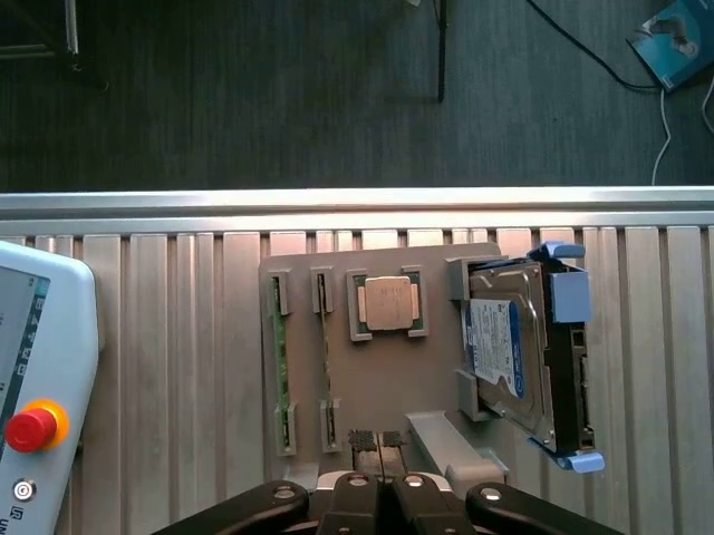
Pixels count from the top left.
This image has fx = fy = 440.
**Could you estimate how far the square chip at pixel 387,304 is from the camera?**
361 millimetres from the camera.

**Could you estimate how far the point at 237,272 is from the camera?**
378 millimetres from the camera.

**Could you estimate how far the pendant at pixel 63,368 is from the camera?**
328 millimetres from the camera.

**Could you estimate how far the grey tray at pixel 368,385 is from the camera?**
370 millimetres from the camera.

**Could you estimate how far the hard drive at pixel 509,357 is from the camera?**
277 millimetres from the camera.

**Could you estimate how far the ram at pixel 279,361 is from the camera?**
347 millimetres from the camera.

